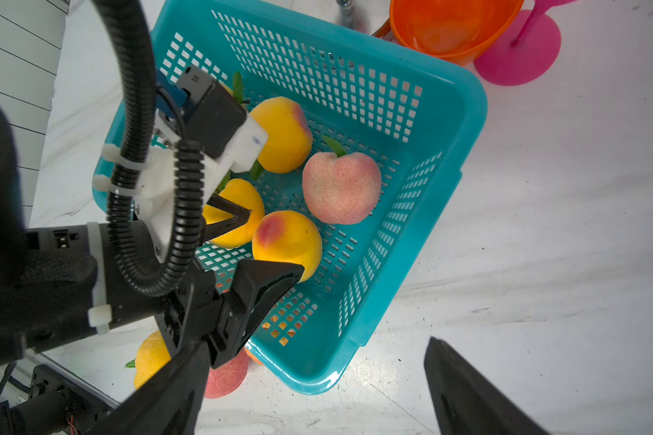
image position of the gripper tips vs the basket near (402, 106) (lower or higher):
Lower.
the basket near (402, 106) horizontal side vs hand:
Right.
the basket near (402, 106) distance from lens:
8.7 inches.
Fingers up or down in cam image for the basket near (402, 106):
Up.
